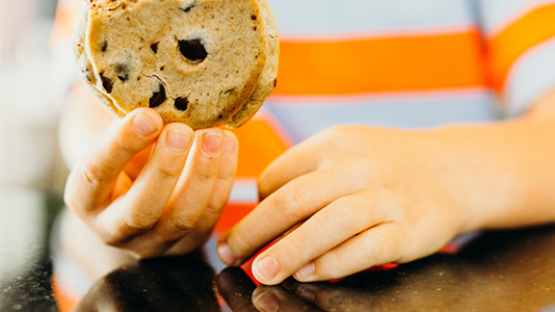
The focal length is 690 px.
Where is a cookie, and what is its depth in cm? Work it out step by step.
Pixel: (182, 48)
Opposite edges: (74, 48), (278, 48)
Apparent span = 278 - 74 = 204 px
Physical span ≈ 8.8 cm
Distance = focal length × physical span / apparent span = 690 × 8.8 / 204 = 29.8 cm
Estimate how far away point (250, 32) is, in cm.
30.0
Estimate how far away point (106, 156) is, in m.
0.304
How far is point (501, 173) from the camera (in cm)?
41.0
